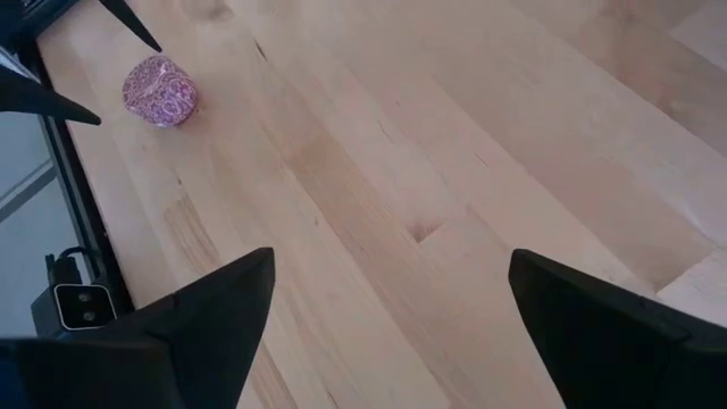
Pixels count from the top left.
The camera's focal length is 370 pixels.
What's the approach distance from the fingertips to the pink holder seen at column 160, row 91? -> 25.6 centimeters
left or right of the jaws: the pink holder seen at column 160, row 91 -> left
